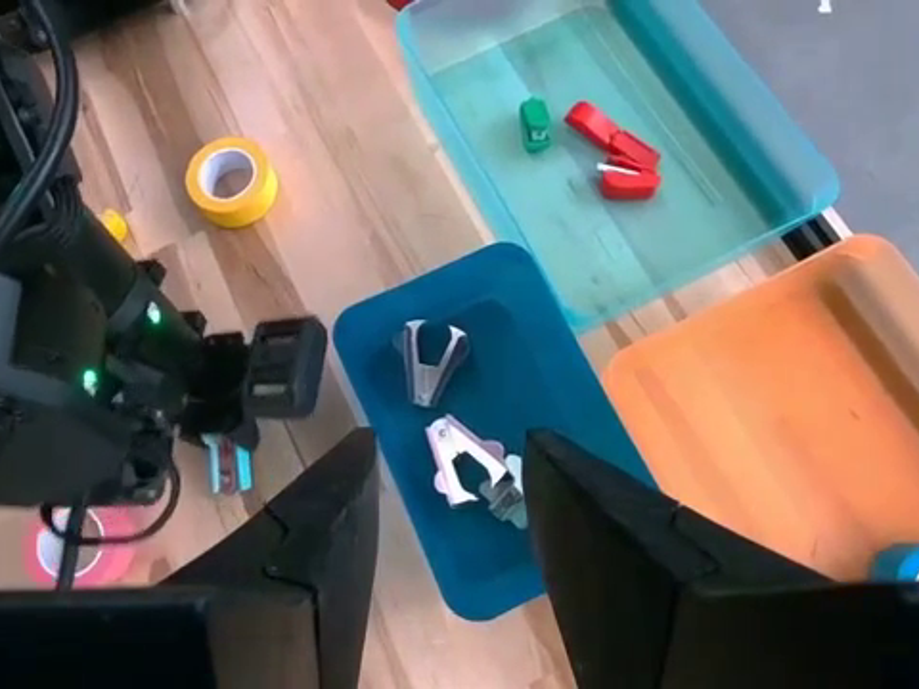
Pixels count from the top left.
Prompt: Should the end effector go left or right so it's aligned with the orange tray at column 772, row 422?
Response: right

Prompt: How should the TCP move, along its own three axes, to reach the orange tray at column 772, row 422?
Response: 0.226 m to the right, 0.128 m down, 0.255 m forward

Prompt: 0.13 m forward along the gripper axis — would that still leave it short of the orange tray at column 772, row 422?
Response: yes

